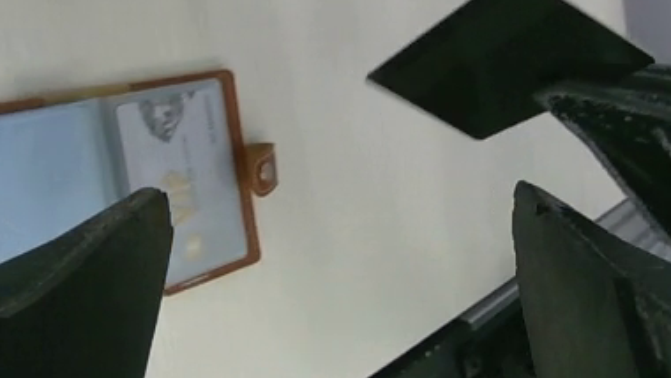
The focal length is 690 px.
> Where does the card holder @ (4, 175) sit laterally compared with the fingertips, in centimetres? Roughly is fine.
left by 13 cm
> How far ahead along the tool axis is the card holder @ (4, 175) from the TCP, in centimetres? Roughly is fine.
8 cm
